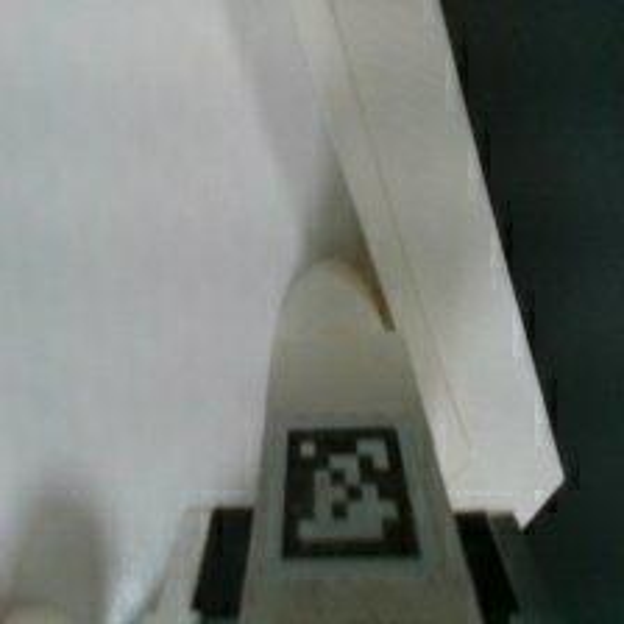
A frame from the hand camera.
Looking through the camera, point (x=277, y=316) is about 133 mm away.
Measured in 3D, the distance from point (x=522, y=168) to point (x=569, y=335) is 37 mm.
Point (x=522, y=168) has a depth from the camera of 133 mm.
Looking through the camera, point (x=569, y=335) is about 144 mm away.
